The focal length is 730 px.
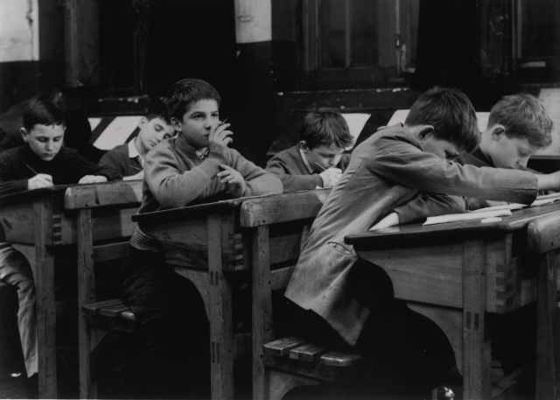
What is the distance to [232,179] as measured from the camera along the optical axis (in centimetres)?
296

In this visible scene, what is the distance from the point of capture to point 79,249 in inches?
124

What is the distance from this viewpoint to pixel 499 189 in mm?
2426

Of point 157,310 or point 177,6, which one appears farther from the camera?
point 177,6

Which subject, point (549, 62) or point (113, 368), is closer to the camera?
point (113, 368)

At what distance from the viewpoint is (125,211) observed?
133 inches

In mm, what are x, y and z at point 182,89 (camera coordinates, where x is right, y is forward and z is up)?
(-413, 3084, 467)

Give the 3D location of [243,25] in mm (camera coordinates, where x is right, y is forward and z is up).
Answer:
(-263, 5273, 1260)

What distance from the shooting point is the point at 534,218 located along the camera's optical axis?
79.9 inches

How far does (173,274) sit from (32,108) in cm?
147

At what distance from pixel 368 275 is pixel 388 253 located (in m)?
0.22

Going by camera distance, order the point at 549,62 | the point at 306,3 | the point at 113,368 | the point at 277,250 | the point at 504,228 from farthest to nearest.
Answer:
the point at 306,3, the point at 549,62, the point at 113,368, the point at 277,250, the point at 504,228

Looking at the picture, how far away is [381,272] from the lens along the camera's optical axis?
2408 millimetres

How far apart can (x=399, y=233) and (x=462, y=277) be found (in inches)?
8.4

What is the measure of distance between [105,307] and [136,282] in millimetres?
194

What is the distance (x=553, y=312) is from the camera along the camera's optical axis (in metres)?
2.13

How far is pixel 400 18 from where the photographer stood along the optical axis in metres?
4.81

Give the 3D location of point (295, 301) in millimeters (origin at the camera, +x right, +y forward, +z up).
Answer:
(52, 2480, -346)

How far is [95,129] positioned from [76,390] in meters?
2.95

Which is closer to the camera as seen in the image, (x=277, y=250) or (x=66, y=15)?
(x=277, y=250)

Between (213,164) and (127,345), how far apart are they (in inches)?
43.2

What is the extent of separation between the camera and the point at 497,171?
95.7 inches

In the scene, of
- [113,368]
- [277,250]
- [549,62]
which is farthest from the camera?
[549,62]
